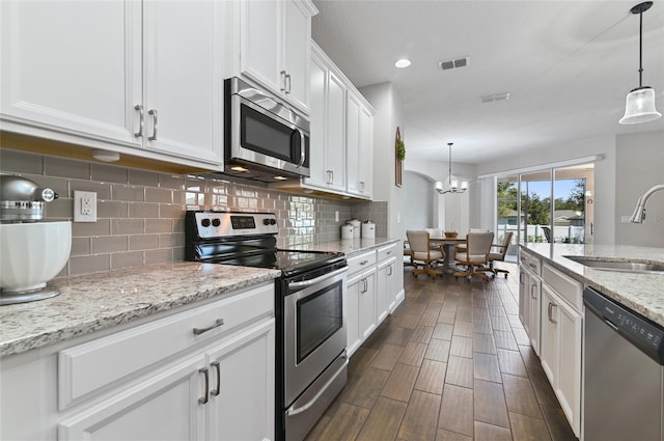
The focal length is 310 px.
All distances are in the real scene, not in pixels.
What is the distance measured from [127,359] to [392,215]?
3.17 meters

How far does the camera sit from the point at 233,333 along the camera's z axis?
3.65ft

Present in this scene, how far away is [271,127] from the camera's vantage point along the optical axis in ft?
5.68

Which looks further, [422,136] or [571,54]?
[422,136]

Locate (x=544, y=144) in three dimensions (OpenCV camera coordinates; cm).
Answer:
(458, -163, 659)

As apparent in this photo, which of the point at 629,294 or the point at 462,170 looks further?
the point at 462,170

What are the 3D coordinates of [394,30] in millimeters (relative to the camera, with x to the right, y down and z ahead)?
(540, -1633, 2627)

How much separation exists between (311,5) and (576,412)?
2716mm

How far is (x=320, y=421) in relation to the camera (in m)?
1.68

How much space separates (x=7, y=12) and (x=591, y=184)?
8.37 m

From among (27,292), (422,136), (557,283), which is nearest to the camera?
(27,292)

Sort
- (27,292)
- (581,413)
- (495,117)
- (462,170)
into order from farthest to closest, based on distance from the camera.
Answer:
(462,170) > (495,117) > (581,413) > (27,292)

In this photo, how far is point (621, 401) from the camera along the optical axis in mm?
1047

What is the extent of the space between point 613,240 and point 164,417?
741cm

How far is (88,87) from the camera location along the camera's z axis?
98 centimetres

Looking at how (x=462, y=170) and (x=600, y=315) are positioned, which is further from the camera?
(x=462, y=170)

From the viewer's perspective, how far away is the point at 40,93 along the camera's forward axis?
87 cm

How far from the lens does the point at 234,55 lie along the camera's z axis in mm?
1484

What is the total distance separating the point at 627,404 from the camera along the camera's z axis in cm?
102

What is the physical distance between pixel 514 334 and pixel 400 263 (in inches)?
55.8

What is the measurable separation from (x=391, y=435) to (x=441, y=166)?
26.1 feet

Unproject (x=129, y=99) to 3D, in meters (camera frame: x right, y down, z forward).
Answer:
(-0.72, -0.43, 1.08)

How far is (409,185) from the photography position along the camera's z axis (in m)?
8.90
